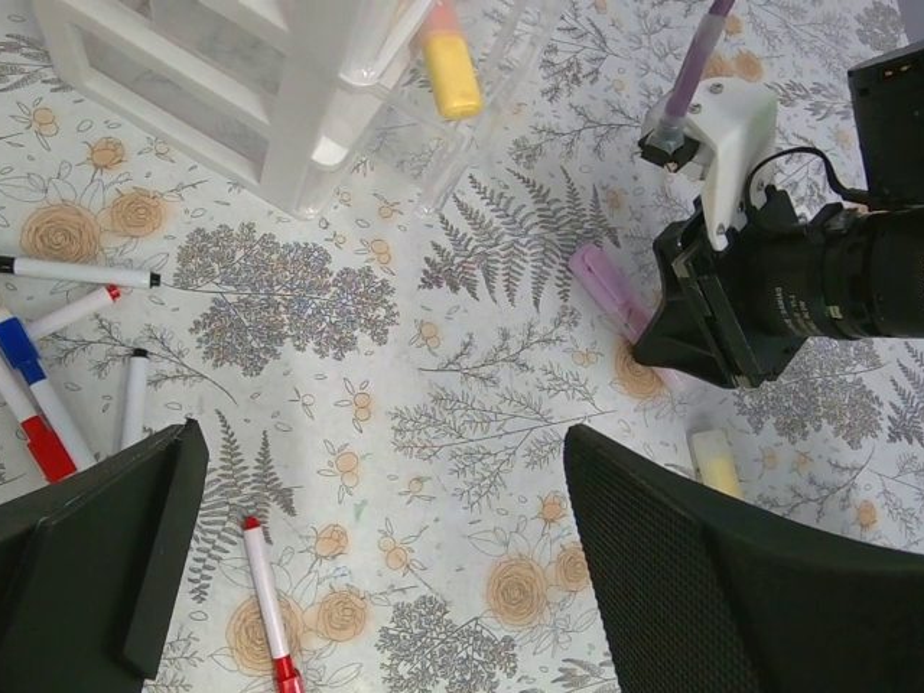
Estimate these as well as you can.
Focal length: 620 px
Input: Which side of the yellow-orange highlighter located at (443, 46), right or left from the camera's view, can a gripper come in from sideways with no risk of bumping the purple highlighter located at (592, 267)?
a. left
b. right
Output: a. left
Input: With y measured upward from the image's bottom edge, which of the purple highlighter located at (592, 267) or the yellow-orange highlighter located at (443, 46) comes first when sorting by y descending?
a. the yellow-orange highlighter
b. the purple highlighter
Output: a. the yellow-orange highlighter
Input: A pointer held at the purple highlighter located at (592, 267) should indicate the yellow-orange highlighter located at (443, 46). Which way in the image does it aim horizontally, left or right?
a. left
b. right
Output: a. left
